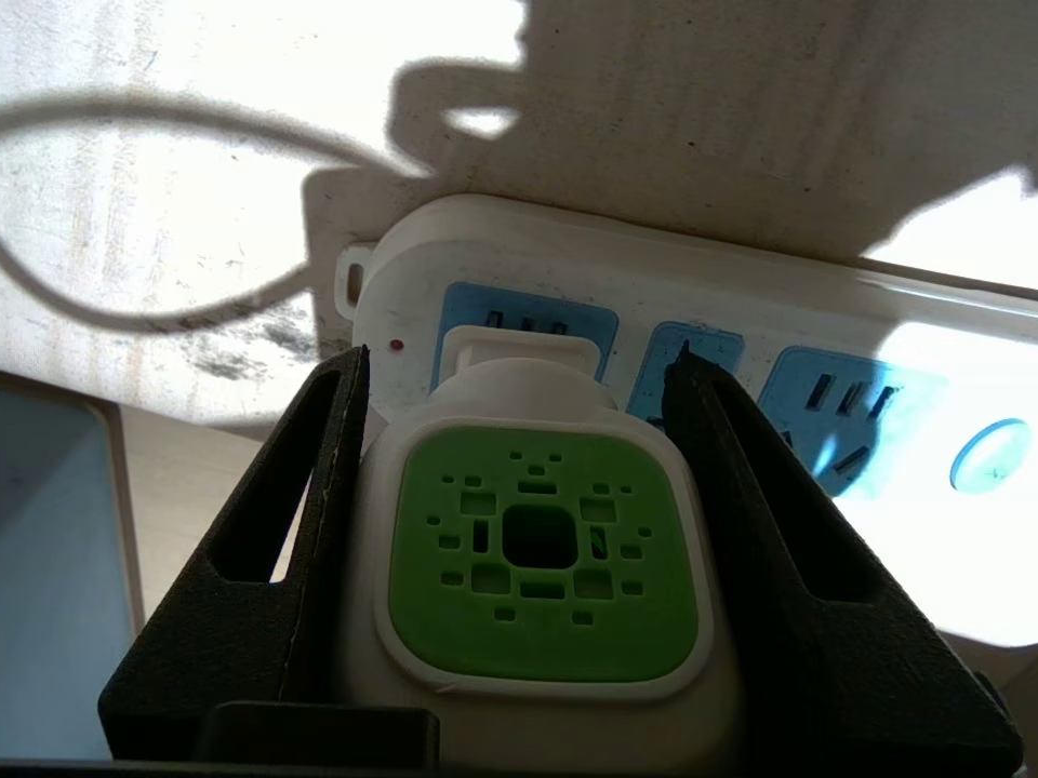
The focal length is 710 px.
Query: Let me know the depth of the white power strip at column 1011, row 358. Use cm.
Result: 13.9
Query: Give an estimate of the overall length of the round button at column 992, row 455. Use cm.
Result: 1.9
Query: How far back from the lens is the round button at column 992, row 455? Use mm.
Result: 150
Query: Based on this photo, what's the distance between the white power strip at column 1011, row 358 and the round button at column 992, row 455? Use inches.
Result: 0.9
